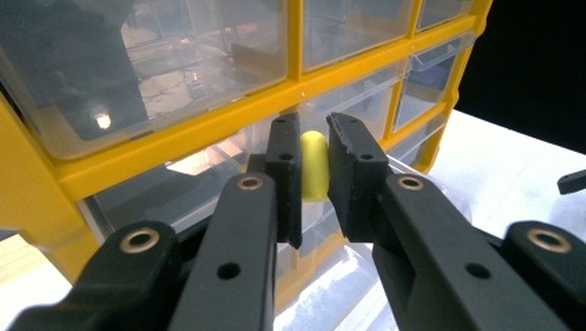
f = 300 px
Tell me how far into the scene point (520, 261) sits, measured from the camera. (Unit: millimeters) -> 61 millimeters
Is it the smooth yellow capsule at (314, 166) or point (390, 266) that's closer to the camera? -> point (390, 266)
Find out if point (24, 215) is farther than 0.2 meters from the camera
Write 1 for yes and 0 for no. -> 0
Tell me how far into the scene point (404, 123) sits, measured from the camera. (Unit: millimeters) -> 311 millimeters
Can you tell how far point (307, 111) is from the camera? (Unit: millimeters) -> 185 millimeters
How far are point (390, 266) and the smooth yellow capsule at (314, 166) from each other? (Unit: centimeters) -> 4.3 centimeters
